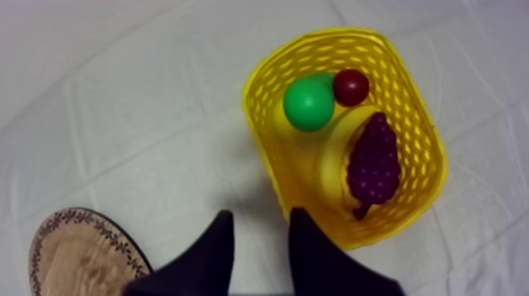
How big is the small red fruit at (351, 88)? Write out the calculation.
True size ≈ 4.5 cm
Endpoints: (351, 69), (351, 105)
Apparent size = 105 - 69 = 36 px
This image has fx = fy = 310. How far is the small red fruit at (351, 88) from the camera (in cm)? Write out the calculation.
Distance = focal length × true size / apparent size = 310 × 4.5 / 36 = 38.8 cm
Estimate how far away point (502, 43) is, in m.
0.39
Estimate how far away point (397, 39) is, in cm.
40.4
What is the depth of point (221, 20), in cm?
43.1
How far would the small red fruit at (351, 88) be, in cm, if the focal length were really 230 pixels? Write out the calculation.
Distance = focal length × true size / apparent size = 230 × 4.5 / 36 = 28.8 cm
